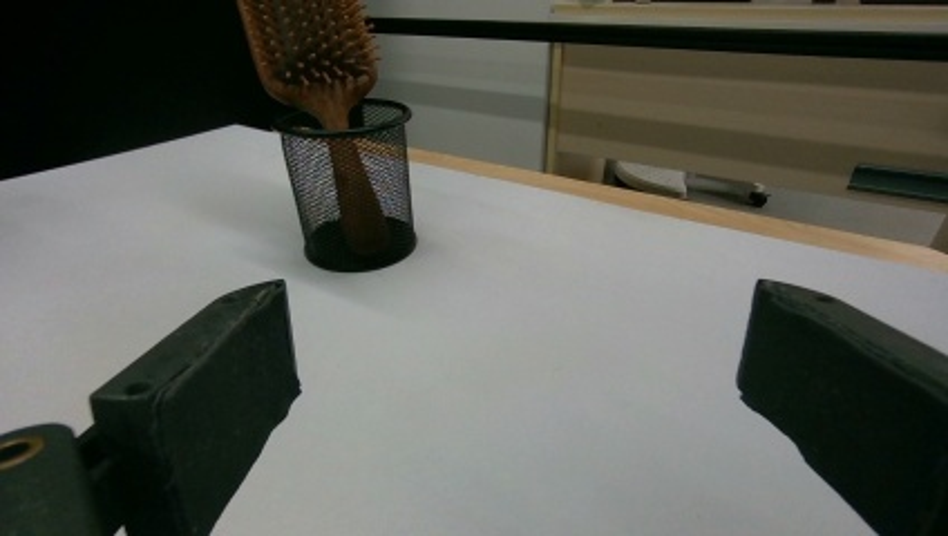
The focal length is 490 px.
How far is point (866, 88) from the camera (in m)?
1.08
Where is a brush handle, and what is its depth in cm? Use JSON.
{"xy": [363, 222], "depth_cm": 32.1}
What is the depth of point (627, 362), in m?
0.25
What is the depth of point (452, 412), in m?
0.22
